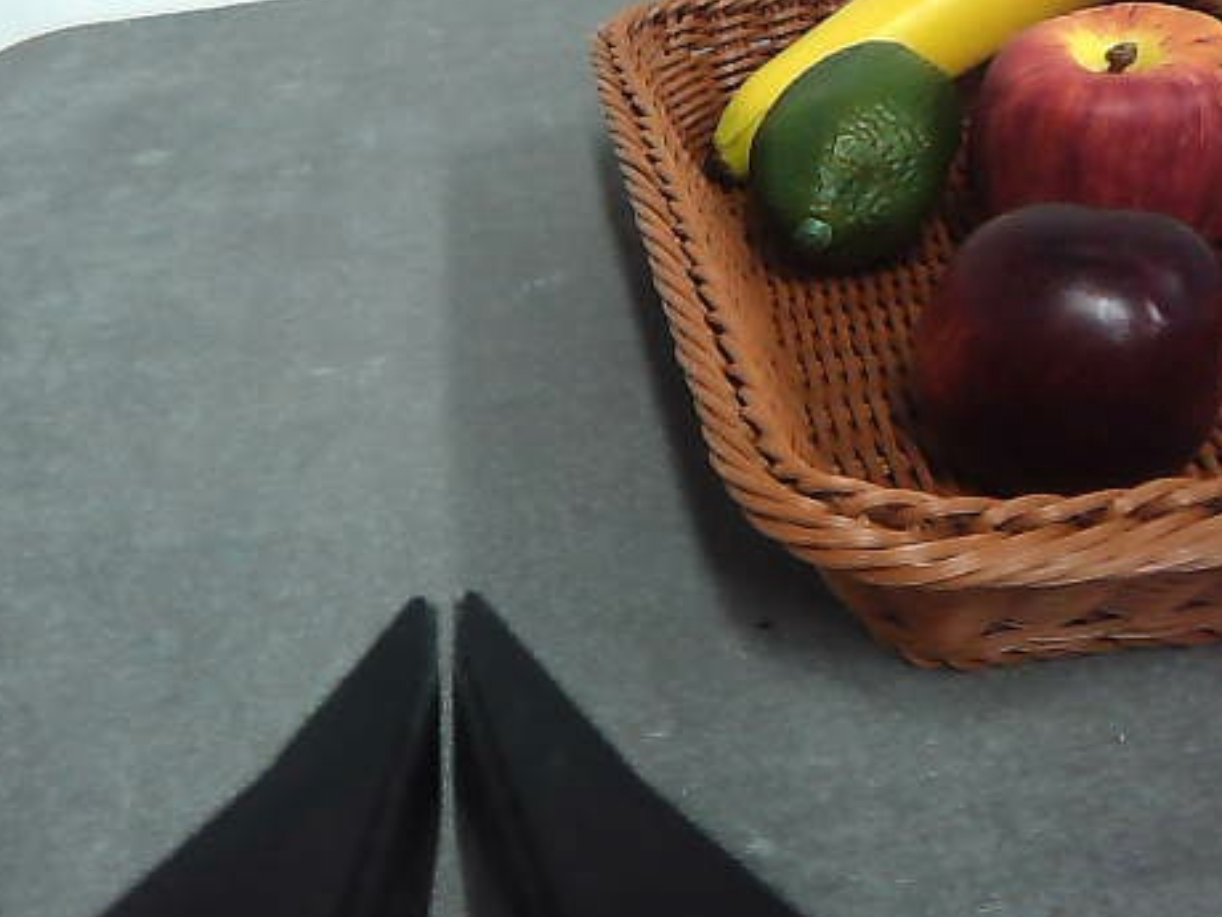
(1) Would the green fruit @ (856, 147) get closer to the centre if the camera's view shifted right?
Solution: yes
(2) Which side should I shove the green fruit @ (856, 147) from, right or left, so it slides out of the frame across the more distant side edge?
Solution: right
